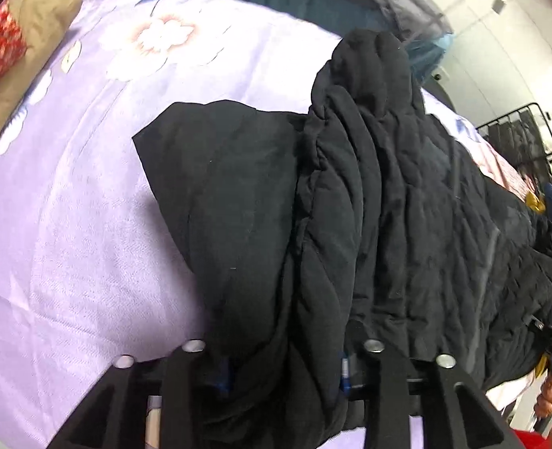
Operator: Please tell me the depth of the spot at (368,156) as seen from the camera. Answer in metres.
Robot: Around 0.151 m.
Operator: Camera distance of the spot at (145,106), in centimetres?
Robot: The camera is 17.0 cm from the spot at (145,106).
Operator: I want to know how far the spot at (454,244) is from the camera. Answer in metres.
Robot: I'd estimate 0.179 m.
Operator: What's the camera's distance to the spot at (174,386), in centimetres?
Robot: Its depth is about 5.5 cm.
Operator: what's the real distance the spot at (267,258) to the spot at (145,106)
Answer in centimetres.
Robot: Straight line: 17.0 cm.
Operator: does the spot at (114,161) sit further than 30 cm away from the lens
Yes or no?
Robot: no
